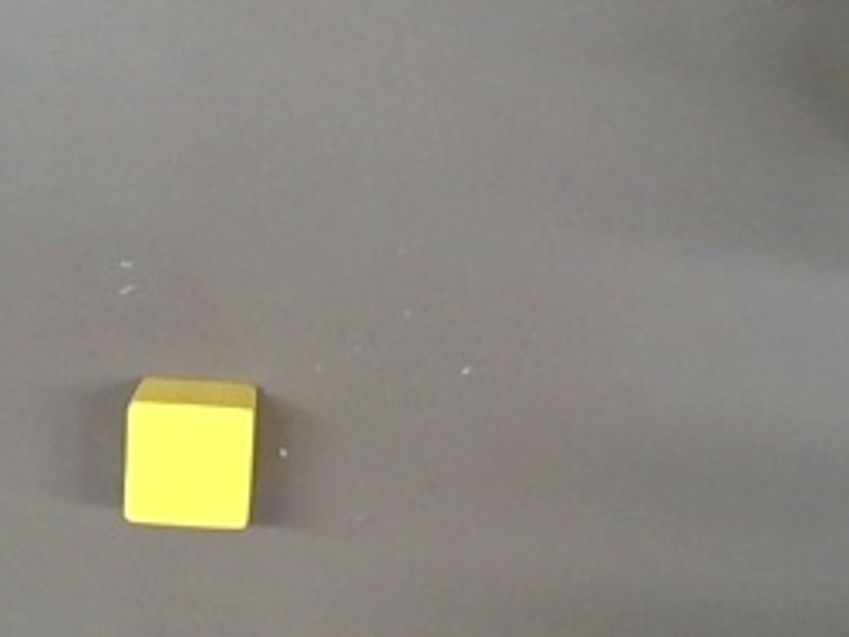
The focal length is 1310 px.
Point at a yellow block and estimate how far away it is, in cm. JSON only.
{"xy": [193, 426], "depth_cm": 51.0}
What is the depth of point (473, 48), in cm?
53.5
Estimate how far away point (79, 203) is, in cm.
54.9
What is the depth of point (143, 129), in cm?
54.4
